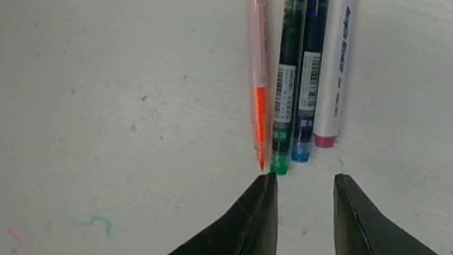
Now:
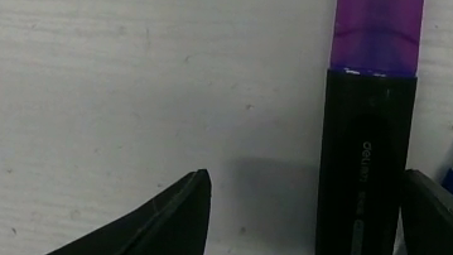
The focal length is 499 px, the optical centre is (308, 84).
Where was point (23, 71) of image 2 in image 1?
out of view
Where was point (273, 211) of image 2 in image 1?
out of view
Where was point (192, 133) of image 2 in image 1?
out of view
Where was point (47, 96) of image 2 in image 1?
out of view
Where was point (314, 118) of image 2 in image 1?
out of view
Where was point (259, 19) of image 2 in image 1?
out of view
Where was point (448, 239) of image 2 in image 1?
on the gripper
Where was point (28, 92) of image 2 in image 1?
out of view
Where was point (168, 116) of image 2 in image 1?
out of view
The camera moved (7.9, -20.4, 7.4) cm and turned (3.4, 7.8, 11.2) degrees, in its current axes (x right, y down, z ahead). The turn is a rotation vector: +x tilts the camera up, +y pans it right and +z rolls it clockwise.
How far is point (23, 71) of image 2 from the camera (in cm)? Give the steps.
Same point in image 1: out of view, so can't triangulate
Depth ~ 16.1 cm
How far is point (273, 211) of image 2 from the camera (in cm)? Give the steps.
Same point in image 1: out of view, so can't triangulate
Depth ~ 16.5 cm
